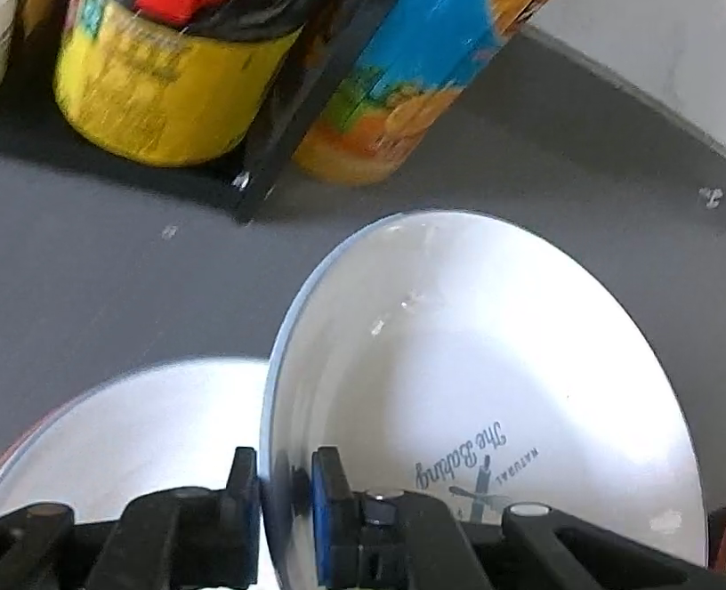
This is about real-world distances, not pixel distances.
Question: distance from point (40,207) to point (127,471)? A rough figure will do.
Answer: 5in

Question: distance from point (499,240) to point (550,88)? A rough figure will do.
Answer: 14in

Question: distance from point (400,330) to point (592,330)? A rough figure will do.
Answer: 3in

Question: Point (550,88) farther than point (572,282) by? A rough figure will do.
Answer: 12in

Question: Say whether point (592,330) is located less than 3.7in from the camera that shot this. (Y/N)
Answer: N

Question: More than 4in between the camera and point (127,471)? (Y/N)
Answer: Y

